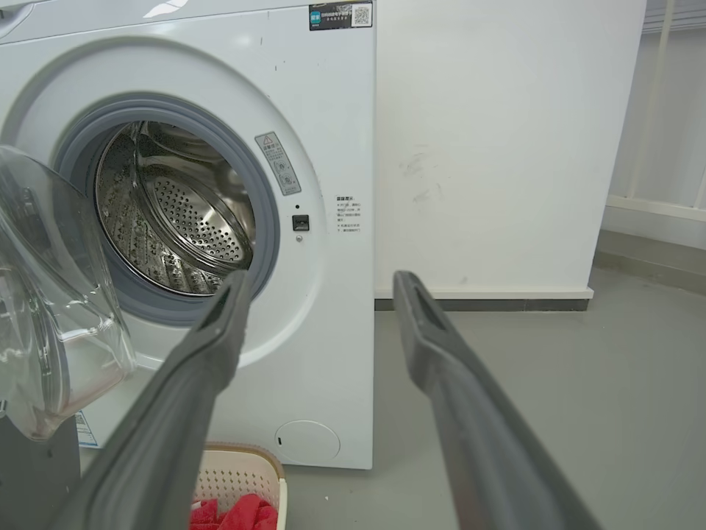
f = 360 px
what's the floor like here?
It's a smooth, plain grey floor.
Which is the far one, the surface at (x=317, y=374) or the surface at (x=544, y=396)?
The surface at (x=544, y=396)
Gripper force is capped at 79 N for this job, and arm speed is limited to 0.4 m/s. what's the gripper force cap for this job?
The gripper force cap is 79 N.
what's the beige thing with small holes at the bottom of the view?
It's a basket with red fabric in it.
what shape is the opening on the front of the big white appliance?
Round
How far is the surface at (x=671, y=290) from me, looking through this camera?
51.6 inches
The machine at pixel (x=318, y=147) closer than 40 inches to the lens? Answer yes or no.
Yes
